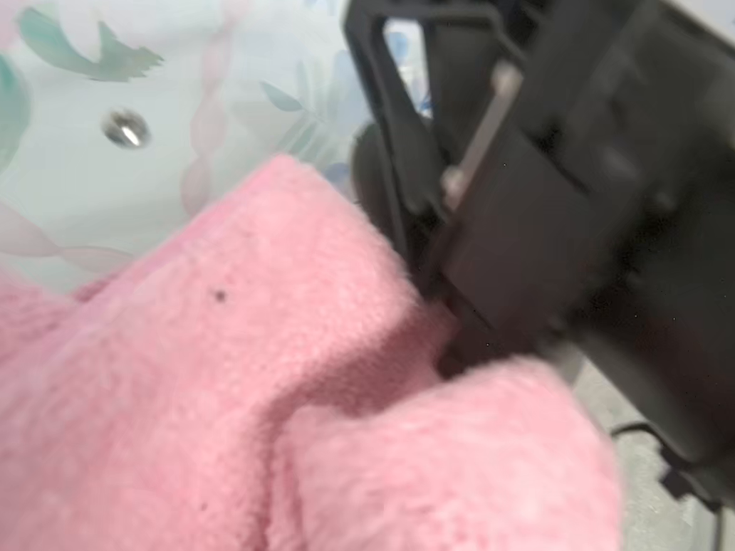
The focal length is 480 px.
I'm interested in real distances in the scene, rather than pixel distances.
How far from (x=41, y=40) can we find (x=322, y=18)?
8.95 inches

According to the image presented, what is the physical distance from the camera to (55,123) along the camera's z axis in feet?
1.34

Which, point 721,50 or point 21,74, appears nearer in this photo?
point 721,50

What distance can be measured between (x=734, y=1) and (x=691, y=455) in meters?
0.57

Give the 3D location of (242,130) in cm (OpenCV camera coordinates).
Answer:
(-11.7, -12.7, 49.6)

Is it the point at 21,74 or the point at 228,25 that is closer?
the point at 21,74

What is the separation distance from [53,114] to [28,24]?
0.185ft

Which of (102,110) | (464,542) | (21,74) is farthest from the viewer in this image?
(102,110)

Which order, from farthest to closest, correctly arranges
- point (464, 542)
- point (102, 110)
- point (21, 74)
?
point (102, 110)
point (21, 74)
point (464, 542)

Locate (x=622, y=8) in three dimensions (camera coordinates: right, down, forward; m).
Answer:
(0.034, -0.033, 0.064)

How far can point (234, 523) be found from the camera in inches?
2.74

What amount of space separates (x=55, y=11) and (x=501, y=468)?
0.43m

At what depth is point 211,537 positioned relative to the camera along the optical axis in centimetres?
6.8

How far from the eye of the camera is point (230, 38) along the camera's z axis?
0.45 m

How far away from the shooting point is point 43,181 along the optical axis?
0.42 meters

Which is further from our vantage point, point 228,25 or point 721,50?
point 228,25

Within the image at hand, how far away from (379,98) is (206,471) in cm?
8.4

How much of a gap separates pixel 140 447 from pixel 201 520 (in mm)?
13

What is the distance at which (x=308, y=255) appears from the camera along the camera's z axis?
97 millimetres

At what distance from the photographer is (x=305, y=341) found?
8.9cm

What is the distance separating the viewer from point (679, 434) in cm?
7.5

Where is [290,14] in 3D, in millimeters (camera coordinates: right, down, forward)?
(-66, -216, 469)

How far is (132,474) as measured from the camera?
0.228 feet
